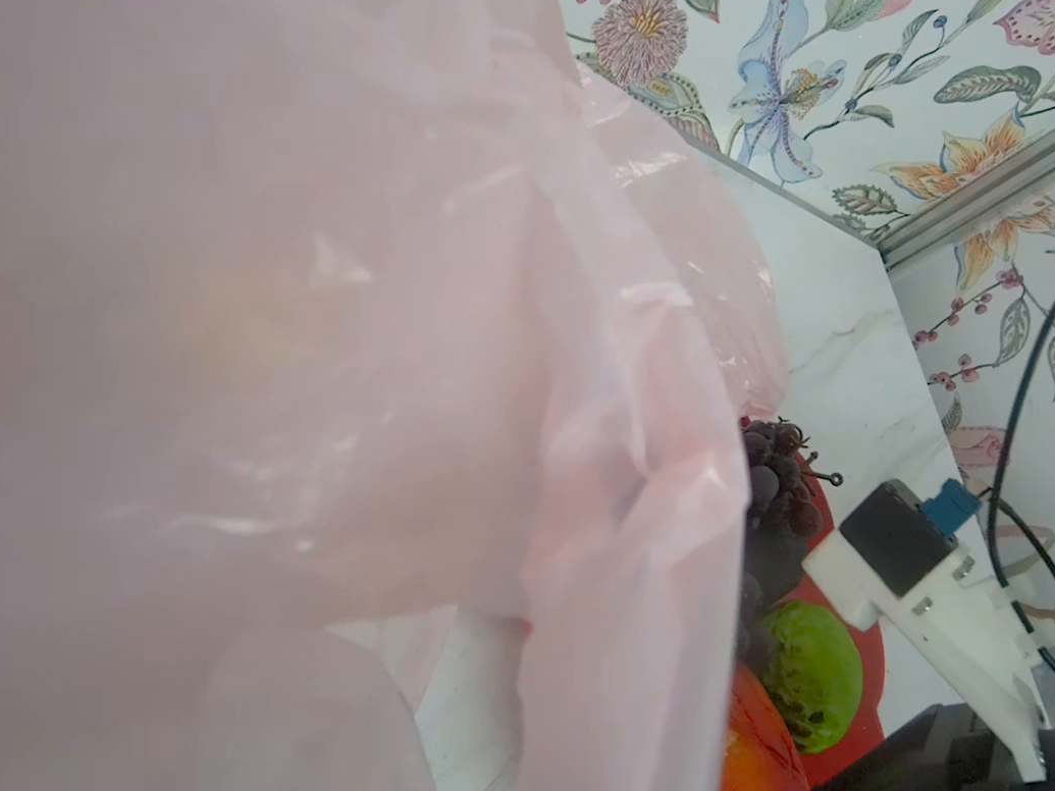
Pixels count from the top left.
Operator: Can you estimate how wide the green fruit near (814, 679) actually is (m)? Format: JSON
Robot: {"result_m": 0.051}
